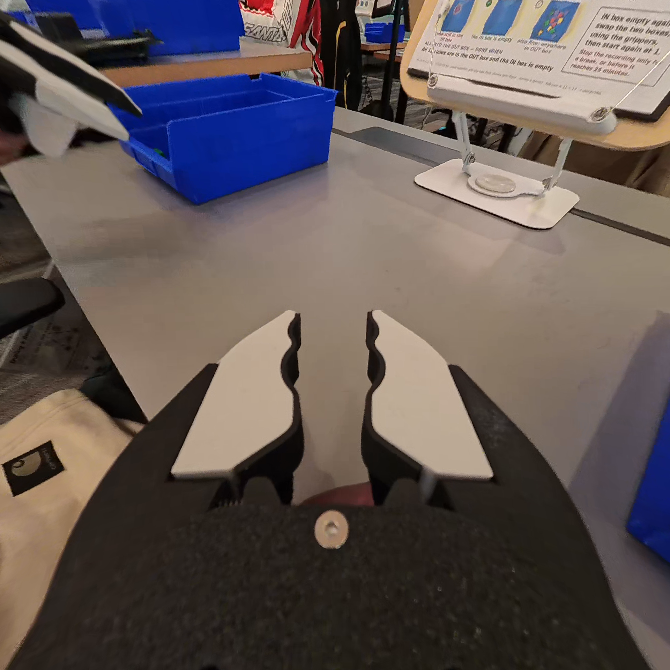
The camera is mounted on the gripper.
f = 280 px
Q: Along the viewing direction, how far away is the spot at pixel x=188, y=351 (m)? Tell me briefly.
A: Roughly 0.241 m.
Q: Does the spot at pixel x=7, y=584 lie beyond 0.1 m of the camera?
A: Yes.
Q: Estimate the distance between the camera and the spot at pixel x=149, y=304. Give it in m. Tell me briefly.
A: The camera is 0.277 m from the spot at pixel x=149, y=304.
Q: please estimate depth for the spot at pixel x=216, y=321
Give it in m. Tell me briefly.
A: The camera is 0.265 m from the spot at pixel x=216, y=321.
